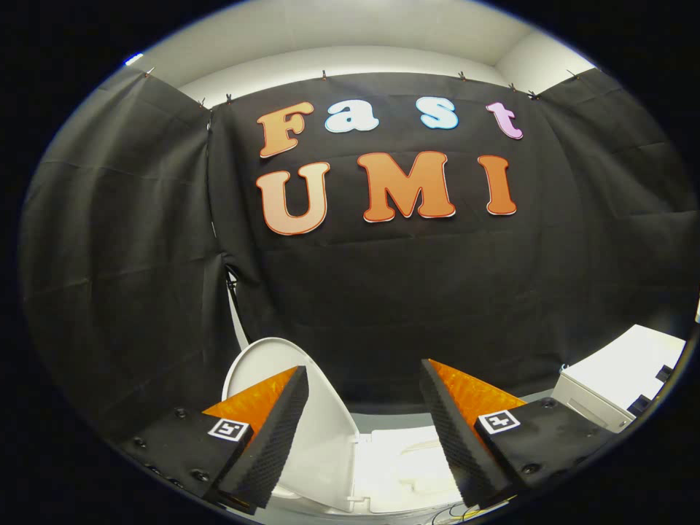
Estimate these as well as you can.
Am I right that pixel (181, 281) is closer to the camera than pixel (245, 238), or not? Return JSON. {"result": true}
How far is it from pixel (173, 196) over to pixel (389, 161) (metres)? Return JSON. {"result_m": 0.958}
Tell me how far into the scene pixel (354, 319) sits, measured from the camera. Use metres. Return JSON. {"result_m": 1.092}
Estimate the distance between the camera and pixel (389, 161). Use metres. Return JSON. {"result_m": 0.967}
